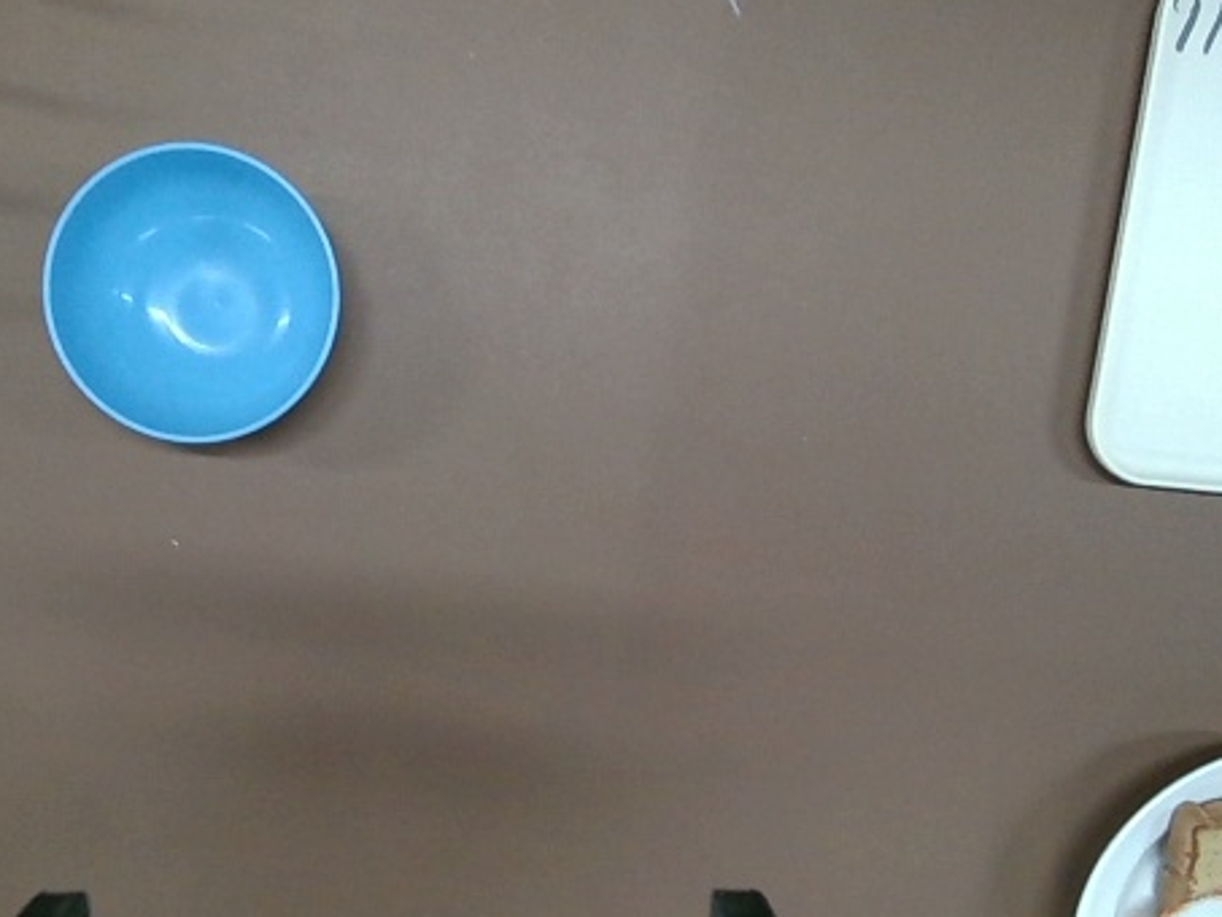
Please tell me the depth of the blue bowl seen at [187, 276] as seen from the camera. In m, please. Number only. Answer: 0.51
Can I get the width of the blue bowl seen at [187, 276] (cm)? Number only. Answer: 13
